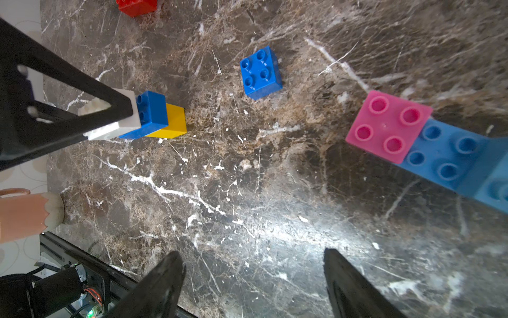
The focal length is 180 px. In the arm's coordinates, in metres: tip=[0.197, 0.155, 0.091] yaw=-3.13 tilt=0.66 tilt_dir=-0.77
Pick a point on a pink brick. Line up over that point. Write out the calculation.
Pink brick: at (390, 120)
Spot straight below the gripper: (296, 214)
Offset right in the picture ≈ 0.064 m
Offset up in the picture ≈ 0.071 m
Picture right, in the arm's axes = (cos(yaw), sin(yaw)) = (cos(-3.13), sin(-3.13)) = (-1.000, -0.012)
Picture up, in the arm's axes = (-sin(yaw), cos(yaw)) = (0.012, -1.000)
Move = offset right × picture right + offset up × picture up = 0.064 × (-1.000, -0.012) + 0.071 × (0.012, -1.000) = (-0.063, -0.072) m
Target = tip + move = (0.197, 0.155) + (-0.063, -0.072) = (0.134, 0.083) m
Length of the move = √((-0.063)² + (-0.072)²) = 0.096 m
Already lined up (within 0.02 m)? 0.096 ≥ 0.02, so no
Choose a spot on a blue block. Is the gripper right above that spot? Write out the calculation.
Blue block: at (262, 77)
Spot straight below the gripper: (296, 214)
Offset right in the picture ≈ -0.026 m
Offset up in the picture ≈ 0.115 m
Picture right, in the arm's axes = (cos(yaw), sin(yaw)) = (cos(-3.13), sin(-3.13)) = (-1.000, -0.012)
Picture up, in the arm's axes = (-sin(yaw), cos(yaw)) = (0.012, -1.000)
Move = offset right × picture right + offset up × picture up = -0.026 × (-1.000, -0.012) + 0.115 × (0.012, -1.000) = (0.027, -0.115) m
Target = tip + move = (0.197, 0.155) + (0.027, -0.115) = (0.224, 0.040) m
Length of the move = √(0.027² + (-0.115)²) = 0.118 m
Lined up (within 0.02 m)? 0.118 ≥ 0.02, so no
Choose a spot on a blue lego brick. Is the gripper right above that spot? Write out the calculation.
Blue lego brick: at (447, 148)
Spot straight below the gripper: (296, 214)
Offset right in the picture ≈ 0.095 m
Offset up in the picture ≈ 0.057 m
Picture right, in the arm's axes = (cos(yaw), sin(yaw)) = (cos(-3.13), sin(-3.13)) = (-1.000, -0.012)
Picture up, in the arm's axes = (-sin(yaw), cos(yaw)) = (0.012, -1.000)
Move = offset right × picture right + offset up × picture up = 0.095 × (-1.000, -0.012) + 0.057 × (0.012, -1.000) = (-0.094, -0.058) m
Target = tip + move = (0.197, 0.155) + (-0.094, -0.058) = (0.103, 0.097) m
Length of the move = √((-0.094)² + (-0.058)²) = 0.110 m
Lined up (within 0.02 m)? 0.110 ≥ 0.02, so no
